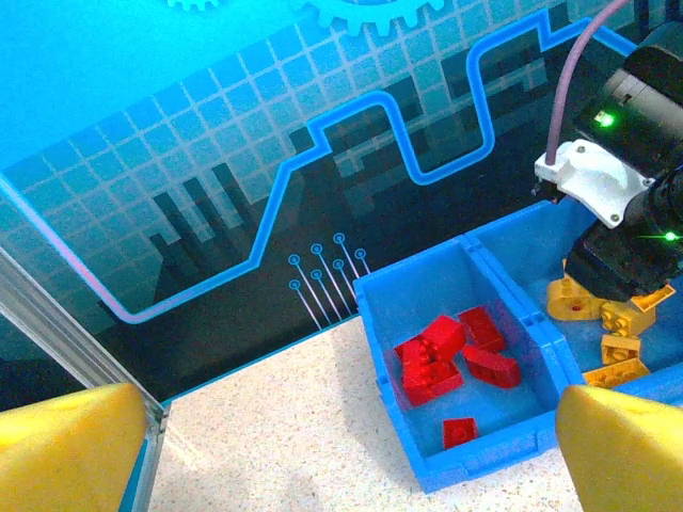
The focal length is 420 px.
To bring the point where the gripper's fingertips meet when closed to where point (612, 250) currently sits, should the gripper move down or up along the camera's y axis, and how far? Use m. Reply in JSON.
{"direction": "up", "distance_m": 0.038}

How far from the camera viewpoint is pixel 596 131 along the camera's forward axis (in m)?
0.255

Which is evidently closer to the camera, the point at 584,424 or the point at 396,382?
the point at 584,424

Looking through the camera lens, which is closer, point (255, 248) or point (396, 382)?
point (396, 382)

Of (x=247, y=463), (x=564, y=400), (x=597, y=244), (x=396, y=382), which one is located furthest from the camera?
(x=247, y=463)

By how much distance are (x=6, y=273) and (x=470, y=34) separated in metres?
0.663

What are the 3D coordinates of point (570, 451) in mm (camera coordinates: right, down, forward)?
(49, 42, 88)

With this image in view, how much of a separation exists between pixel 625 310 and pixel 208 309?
0.539 m

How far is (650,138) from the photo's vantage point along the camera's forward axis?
0.783ft

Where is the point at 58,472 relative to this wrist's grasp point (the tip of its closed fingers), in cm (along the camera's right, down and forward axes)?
(-4.8, 0.2, -2.5)

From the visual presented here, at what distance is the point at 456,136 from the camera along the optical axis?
57.4 cm

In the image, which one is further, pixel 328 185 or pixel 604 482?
pixel 328 185

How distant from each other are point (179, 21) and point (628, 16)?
22.24 inches

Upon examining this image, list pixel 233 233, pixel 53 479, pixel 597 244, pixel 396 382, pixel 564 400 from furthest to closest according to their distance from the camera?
1. pixel 233 233
2. pixel 396 382
3. pixel 597 244
4. pixel 564 400
5. pixel 53 479

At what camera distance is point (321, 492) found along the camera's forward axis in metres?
0.444

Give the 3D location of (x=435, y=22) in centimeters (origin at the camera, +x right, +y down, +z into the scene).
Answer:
(11.6, -28.5, 50.4)

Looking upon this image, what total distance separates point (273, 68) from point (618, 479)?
51.5 centimetres

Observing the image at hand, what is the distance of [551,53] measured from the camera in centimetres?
54.5

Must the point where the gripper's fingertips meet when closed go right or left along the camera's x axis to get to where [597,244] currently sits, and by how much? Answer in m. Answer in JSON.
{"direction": "right", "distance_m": 0.197}

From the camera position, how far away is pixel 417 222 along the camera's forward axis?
625mm

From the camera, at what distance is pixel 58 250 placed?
1.793 feet

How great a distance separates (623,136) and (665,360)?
28.2cm

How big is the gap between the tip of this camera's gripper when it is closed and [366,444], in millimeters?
418

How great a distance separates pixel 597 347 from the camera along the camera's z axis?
0.445 m

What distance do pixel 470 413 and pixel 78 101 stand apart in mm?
563

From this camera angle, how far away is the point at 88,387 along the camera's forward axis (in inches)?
23.69

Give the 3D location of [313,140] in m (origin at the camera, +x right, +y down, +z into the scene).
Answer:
(-0.037, -0.150, 0.542)
